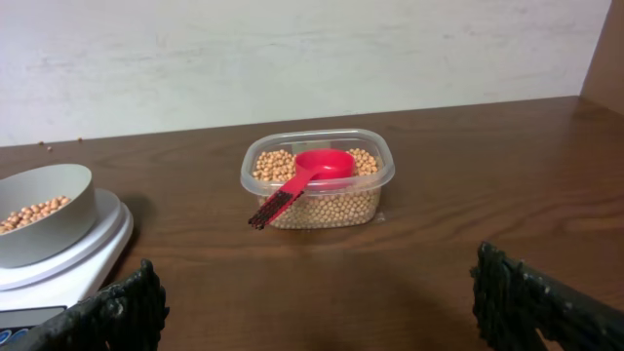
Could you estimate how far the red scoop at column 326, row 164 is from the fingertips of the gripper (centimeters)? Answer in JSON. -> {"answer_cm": 25.6}
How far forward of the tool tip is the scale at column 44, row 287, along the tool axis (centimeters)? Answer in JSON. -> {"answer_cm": 14.1}
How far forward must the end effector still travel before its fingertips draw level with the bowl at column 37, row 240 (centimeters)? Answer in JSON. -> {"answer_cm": 15.0}
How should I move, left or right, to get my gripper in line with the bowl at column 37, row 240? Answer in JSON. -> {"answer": "left"}
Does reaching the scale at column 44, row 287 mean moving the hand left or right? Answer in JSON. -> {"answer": "left"}
